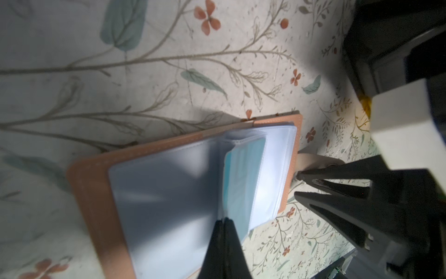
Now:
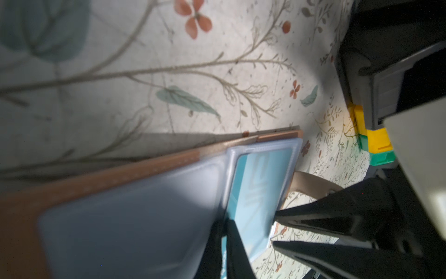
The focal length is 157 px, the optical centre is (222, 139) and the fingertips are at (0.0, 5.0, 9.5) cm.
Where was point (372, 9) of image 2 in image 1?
[376, 2]
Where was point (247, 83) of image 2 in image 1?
[249, 69]
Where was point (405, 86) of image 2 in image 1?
[410, 73]
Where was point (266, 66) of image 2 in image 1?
[266, 56]
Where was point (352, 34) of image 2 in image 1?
[356, 26]
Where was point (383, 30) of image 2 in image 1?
[385, 21]
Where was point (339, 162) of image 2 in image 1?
[354, 156]
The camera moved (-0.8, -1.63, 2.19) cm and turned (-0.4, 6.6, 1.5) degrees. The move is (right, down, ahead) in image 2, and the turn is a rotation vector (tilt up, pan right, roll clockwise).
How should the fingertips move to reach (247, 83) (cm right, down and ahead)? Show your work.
In image 1: (249, 69)
Lens distortion: small
Corrected for the turn = (249, 69) rotated by (0.4, -6.6, -1.5) degrees = (229, 68)
Parallax in x = 229 - 247 = -18 px
Pixels from centre = 229 - 222 = 7 px
Depth = (focal length * move right - pixels from centre * move ahead) / parallax = (157 * (-0.8) - 7 * 2.19) / (-18) = (-125.6 - 15.33) / (-18) = -140.93 / (-18) = 7.8 cm
Right of the camera ≈ 1.2 cm
Down from the camera ≈ -2.6 cm
Offset = (right, down, depth) - fingertips = (1.2, -2.6, 7.8) - (0.0, 5.0, 9.5) = (1.2, -7.6, -1.7) cm
If I closed now, would that point be between the fingertips? no
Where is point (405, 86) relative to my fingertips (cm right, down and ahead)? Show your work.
In image 1: (410, 73)
Lens distortion: small
Corrected for the turn = (410, 73) rotated by (0.4, -6.6, -1.5) degrees = (370, 75)
Parallax in x = 370 - 405 = -35 px
Pixels from centre = 370 - 222 = 148 px
Depth = (focal length * move right - pixels from centre * move ahead) / parallax = (157 * (-0.8) - 148 * 2.19) / (-35) = (-125.6 - 324.12) / (-35) = -449.72 / (-35) = 12.8 cm
Right of the camera ≈ 15.0 cm
Down from the camera ≈ -4.1 cm
Offset = (right, down, depth) - fingertips = (15.0, -4.1, 12.8) - (0.0, 5.0, 9.5) = (15.0, -9.1, 3.3) cm
If I closed now, would that point be between the fingertips? no
